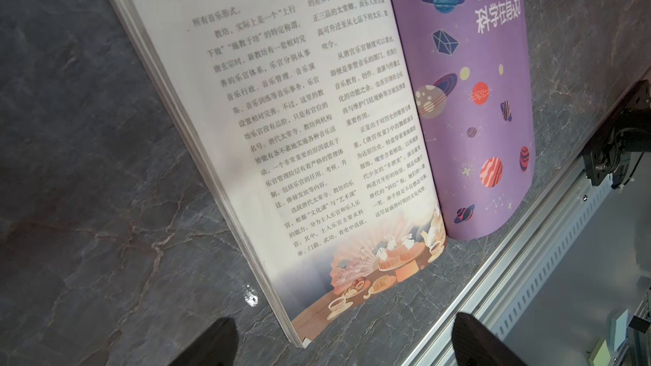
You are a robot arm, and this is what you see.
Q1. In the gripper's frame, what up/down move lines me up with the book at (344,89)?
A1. up: 2.5 inches

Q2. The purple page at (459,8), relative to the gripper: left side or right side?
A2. right

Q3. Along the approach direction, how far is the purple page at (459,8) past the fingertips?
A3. 6.3 inches

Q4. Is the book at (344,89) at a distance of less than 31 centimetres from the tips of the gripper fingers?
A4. yes

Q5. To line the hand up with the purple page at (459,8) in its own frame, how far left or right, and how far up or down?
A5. right: 3.4 inches; up: 4.6 inches

